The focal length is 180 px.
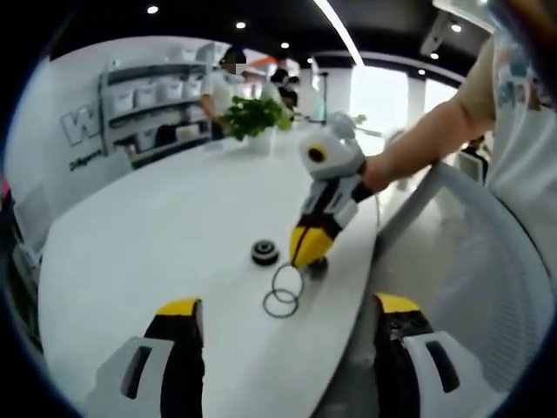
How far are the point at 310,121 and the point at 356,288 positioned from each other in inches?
84.30

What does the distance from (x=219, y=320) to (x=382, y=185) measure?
29.5 centimetres

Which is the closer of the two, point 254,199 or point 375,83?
point 254,199

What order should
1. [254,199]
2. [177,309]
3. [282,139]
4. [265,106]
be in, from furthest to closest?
[282,139], [265,106], [254,199], [177,309]

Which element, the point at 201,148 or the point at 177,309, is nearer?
the point at 177,309

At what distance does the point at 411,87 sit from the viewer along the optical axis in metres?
3.198

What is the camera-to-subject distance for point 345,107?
4.348m

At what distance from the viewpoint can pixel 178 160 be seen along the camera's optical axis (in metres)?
0.857

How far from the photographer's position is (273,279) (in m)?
0.244

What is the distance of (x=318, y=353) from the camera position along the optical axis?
0.160m

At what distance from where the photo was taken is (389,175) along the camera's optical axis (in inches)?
9.69

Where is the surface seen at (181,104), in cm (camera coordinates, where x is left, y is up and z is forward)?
(138.4, 148.6, 190.5)

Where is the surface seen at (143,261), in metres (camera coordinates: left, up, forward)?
(0.263, -0.089, 0.266)

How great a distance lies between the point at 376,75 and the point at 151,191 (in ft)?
18.300

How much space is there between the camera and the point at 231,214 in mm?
402

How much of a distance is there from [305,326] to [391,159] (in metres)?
0.263

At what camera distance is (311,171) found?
249mm
